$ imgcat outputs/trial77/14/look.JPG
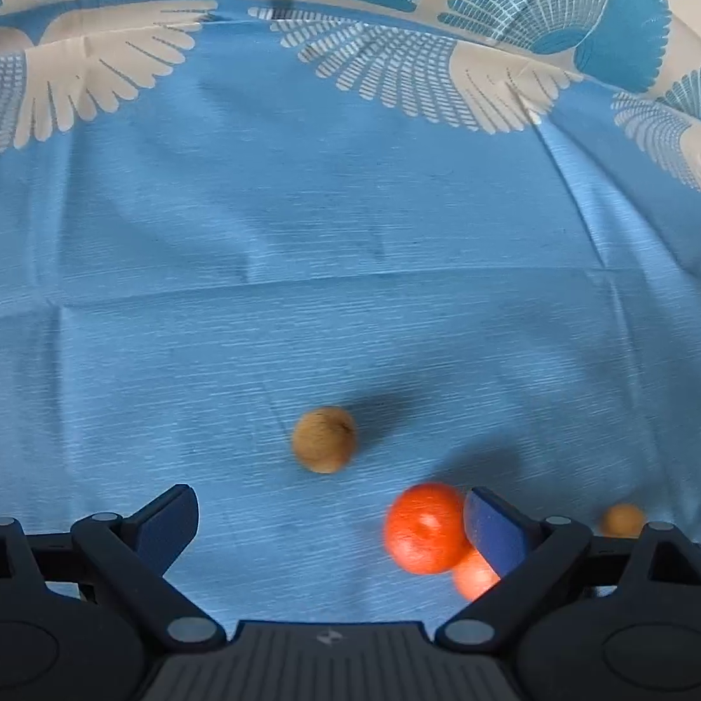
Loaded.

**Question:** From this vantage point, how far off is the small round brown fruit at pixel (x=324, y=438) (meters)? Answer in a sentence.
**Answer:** In this image, the depth of the small round brown fruit at pixel (x=324, y=438) is roughly 0.179 meters.

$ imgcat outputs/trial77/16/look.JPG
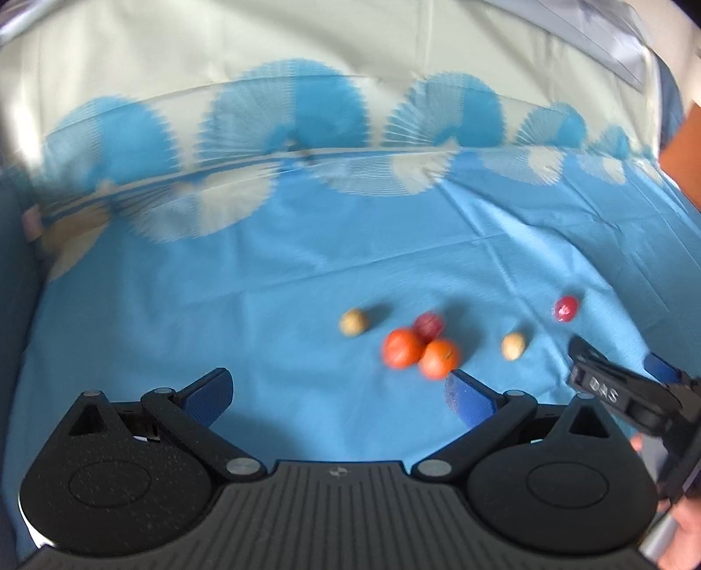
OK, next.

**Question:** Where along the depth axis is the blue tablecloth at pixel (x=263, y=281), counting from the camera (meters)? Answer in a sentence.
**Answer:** In this image, the depth of the blue tablecloth at pixel (x=263, y=281) is roughly 0.359 meters.

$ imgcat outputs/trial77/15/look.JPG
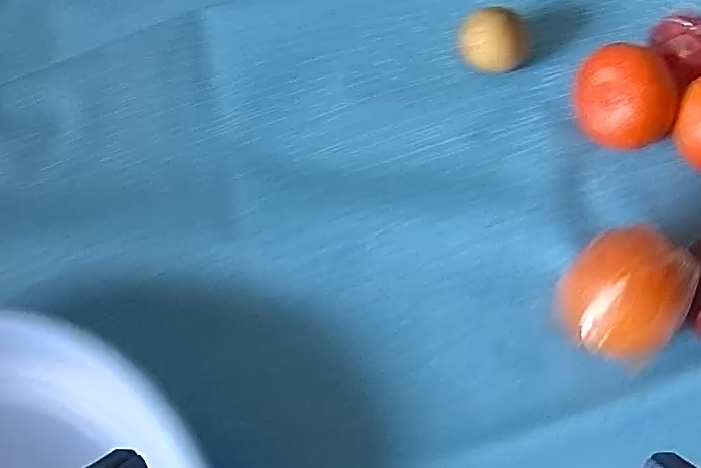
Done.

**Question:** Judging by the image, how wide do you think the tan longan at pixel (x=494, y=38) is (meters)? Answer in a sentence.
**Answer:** The true width of the tan longan at pixel (x=494, y=38) is 0.027 meters.

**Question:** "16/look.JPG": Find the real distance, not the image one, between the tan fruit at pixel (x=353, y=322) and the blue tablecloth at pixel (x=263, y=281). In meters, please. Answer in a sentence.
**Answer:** Going straight from the tan fruit at pixel (x=353, y=322) to the blue tablecloth at pixel (x=263, y=281) covers 0.117 meters.

